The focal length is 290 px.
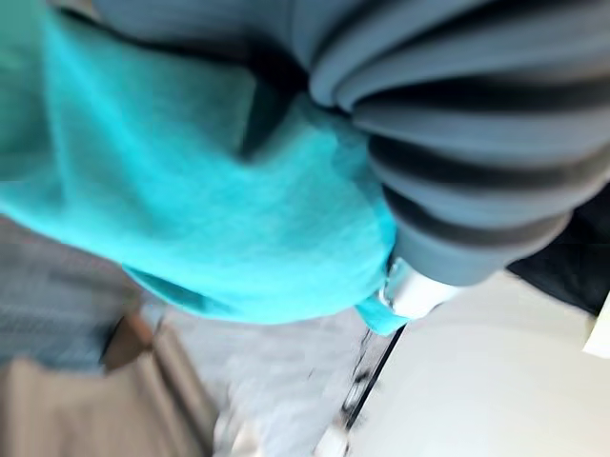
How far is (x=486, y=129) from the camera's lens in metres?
0.05

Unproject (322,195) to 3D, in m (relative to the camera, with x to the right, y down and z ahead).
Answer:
(0.002, -0.011, 0.073)

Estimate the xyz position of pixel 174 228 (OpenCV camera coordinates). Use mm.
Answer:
(-36, -2, 74)

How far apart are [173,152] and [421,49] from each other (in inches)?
2.15

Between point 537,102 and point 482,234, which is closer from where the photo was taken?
point 537,102

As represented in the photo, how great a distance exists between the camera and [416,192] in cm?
6.2

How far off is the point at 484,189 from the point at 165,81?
0.222 feet

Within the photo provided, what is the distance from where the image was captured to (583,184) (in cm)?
4.9

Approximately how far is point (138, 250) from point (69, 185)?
21mm

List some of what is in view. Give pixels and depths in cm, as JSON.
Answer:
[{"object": "teal cloth", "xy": [192, 191], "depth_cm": 7.0}]

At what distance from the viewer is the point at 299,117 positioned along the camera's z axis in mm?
64

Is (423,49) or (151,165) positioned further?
(151,165)

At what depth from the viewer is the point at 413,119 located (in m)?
0.05

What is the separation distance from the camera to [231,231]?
75 millimetres

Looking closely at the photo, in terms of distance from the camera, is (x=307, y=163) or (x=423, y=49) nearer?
(x=423, y=49)

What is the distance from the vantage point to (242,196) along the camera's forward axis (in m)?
0.07

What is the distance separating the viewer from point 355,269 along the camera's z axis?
0.08 meters

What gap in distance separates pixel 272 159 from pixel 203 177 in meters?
0.02
